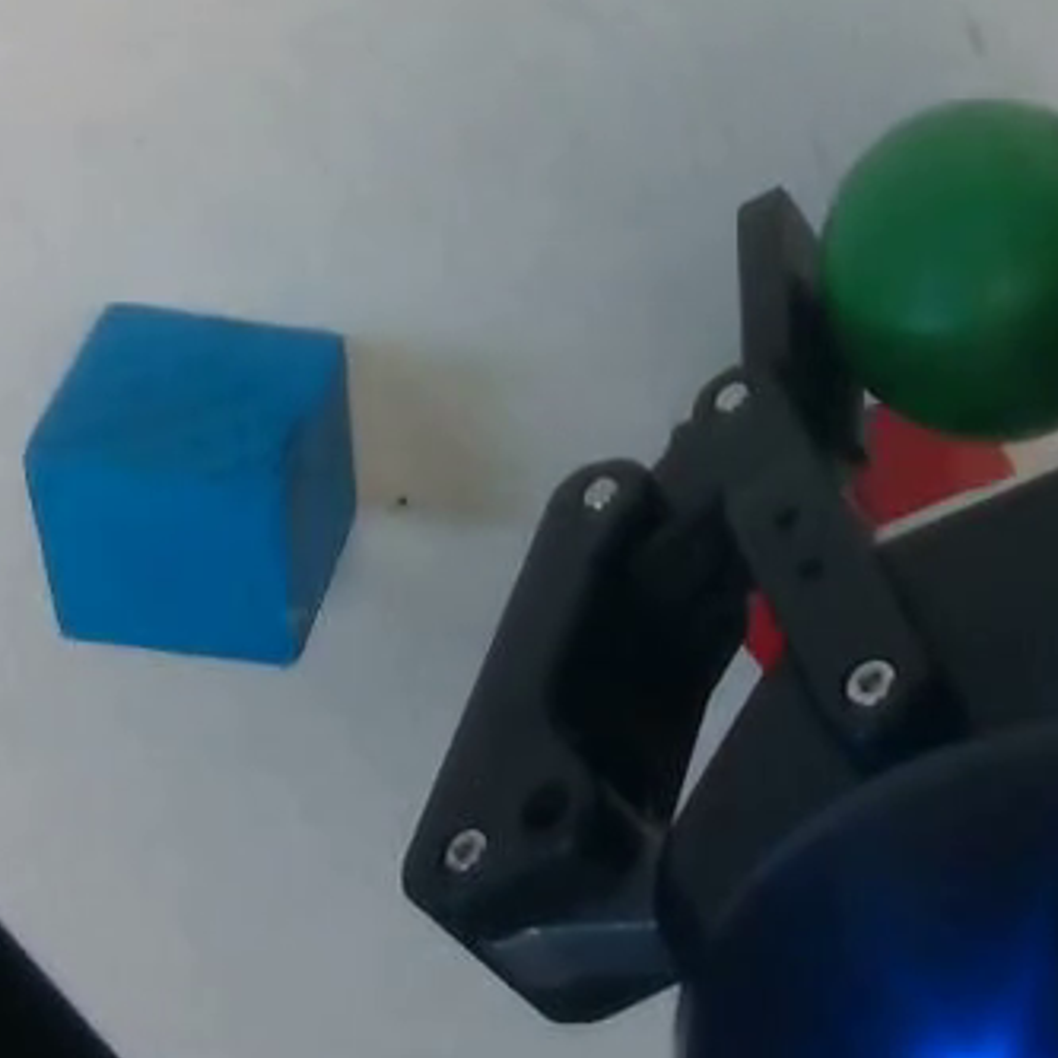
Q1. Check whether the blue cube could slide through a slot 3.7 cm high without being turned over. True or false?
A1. False

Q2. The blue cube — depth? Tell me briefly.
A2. The camera sees the blue cube at a depth of 36.3 cm.

